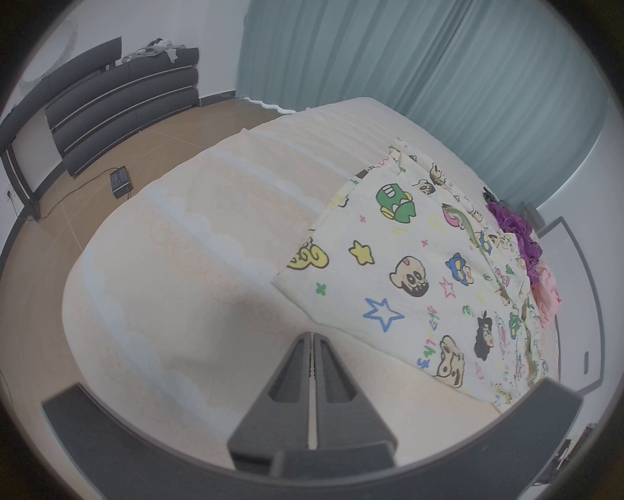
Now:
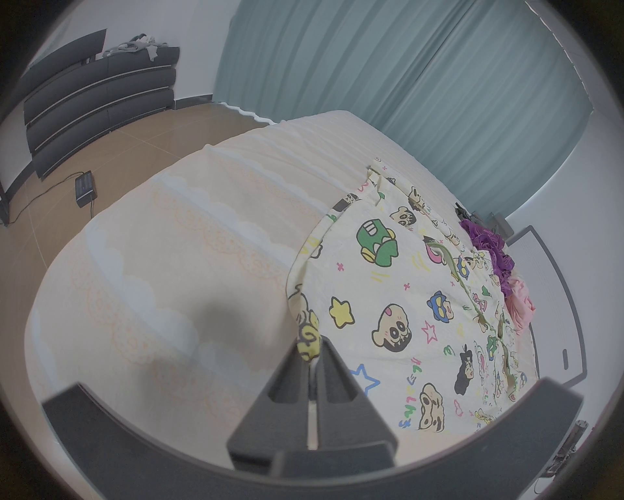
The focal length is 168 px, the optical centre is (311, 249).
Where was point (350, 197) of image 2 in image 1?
[372, 168]
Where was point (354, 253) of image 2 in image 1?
[374, 209]
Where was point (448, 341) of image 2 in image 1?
[467, 301]
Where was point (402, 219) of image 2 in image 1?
[422, 190]
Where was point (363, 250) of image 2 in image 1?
[382, 209]
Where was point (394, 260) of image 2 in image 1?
[412, 219]
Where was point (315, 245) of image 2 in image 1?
[341, 200]
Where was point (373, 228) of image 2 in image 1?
[392, 191]
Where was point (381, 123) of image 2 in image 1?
[405, 108]
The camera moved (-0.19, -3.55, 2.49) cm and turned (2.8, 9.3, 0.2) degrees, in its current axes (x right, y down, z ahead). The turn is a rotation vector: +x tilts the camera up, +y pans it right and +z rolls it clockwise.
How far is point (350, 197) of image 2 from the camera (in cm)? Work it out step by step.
Match in image 1: (372, 168)
Lens distortion: too large to triangulate
Depth by eye ≈ 20.6 cm
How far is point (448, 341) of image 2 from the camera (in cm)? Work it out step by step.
Match in image 1: (467, 301)
Lens distortion: too large to triangulate
Depth by eye ≈ 13.0 cm
